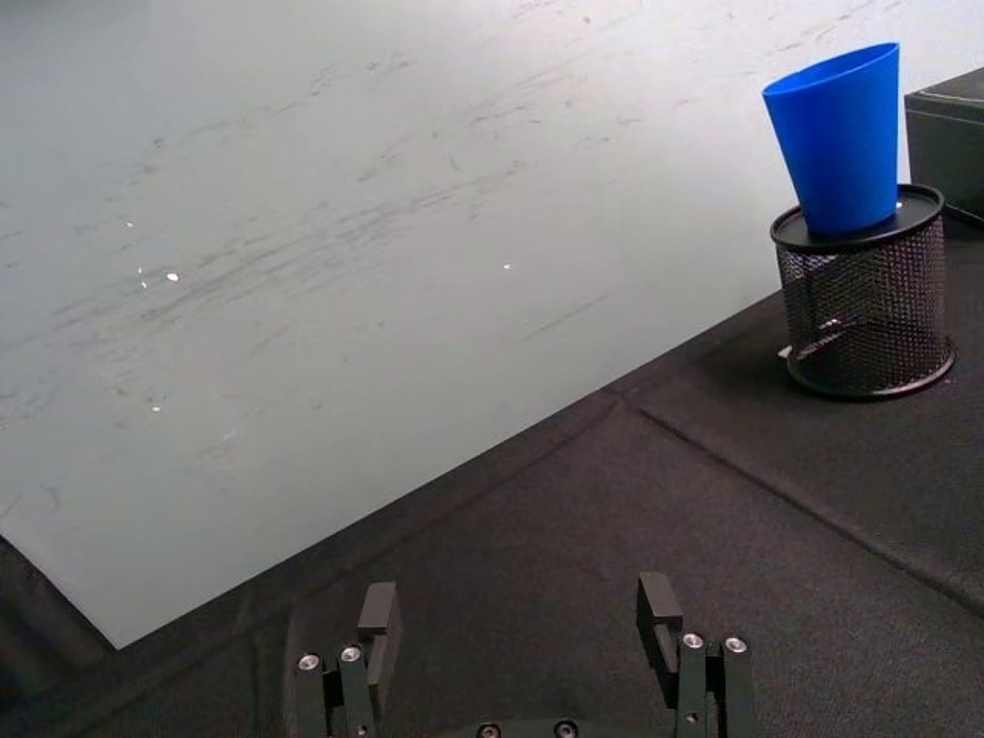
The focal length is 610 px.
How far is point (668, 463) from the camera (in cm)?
35.7
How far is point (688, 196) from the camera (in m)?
0.73
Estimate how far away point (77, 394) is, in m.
0.59
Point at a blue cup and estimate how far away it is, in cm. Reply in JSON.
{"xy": [837, 136], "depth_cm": 29.8}
